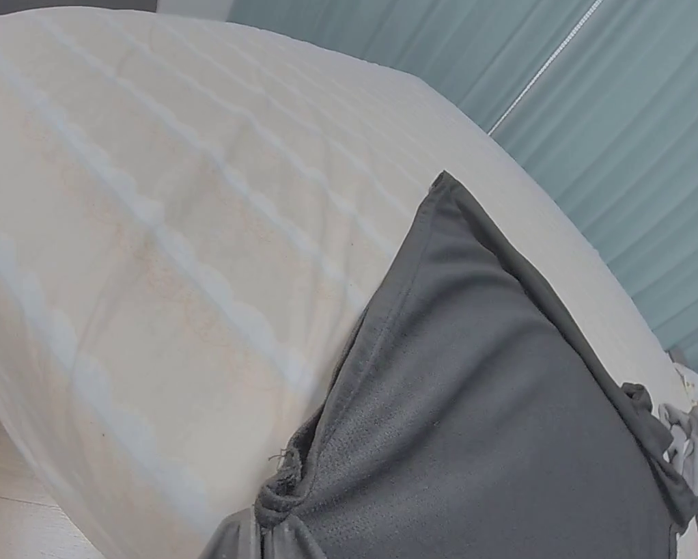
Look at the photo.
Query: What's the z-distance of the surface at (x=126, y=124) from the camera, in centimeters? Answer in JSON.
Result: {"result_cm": 20.6}
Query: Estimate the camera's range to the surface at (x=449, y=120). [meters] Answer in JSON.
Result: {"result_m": 0.943}
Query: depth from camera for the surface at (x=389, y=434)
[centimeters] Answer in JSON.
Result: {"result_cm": 14.9}
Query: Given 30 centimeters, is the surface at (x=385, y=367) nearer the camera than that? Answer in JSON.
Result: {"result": true}
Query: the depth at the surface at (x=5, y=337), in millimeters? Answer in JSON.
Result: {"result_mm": 117}
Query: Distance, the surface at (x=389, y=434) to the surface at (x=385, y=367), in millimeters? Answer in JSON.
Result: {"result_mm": 35}
